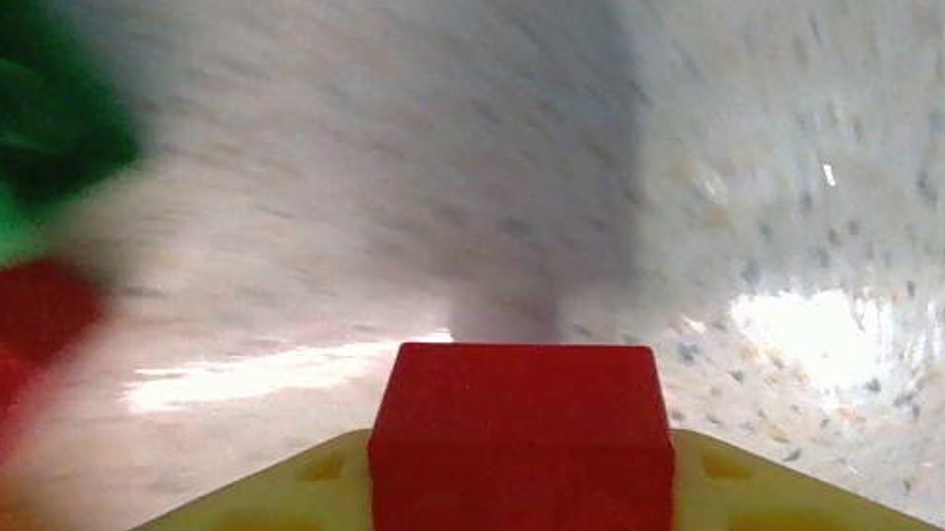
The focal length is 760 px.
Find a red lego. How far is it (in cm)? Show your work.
Location: (522, 458)
Opposite edges: (374, 497), (670, 497)
Span in pixels = 670 - 374 = 296 px
Physical span ≈ 2.9 cm
Distance from the camera = focal length × physical span / span in pixels = 760 × 2.9 / 296 = 7.4 cm
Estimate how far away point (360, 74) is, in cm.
10.7
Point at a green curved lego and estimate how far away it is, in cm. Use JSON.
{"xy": [8, 122], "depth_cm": 9.3}
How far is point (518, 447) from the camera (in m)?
0.072
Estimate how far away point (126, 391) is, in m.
0.127
